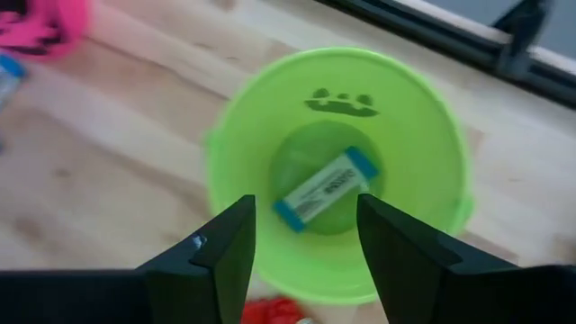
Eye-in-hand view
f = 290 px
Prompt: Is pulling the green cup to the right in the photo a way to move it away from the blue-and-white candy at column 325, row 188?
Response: yes

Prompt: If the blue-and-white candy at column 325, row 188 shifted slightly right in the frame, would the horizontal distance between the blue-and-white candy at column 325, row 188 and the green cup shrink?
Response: yes

